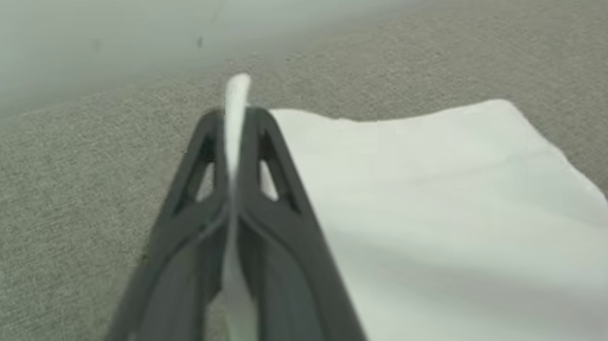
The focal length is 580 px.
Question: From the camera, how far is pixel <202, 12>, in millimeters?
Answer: 440 millimeters from the camera.

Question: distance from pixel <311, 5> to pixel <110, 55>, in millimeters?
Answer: Roughly 190 millimeters.

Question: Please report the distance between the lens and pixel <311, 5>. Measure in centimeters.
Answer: 50.7 centimeters, roughly.

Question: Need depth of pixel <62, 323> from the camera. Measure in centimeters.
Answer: Maybe 18.2 centimeters.

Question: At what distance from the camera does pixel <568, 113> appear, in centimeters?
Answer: Around 34.8 centimeters.

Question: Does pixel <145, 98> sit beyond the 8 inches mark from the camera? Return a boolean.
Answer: True

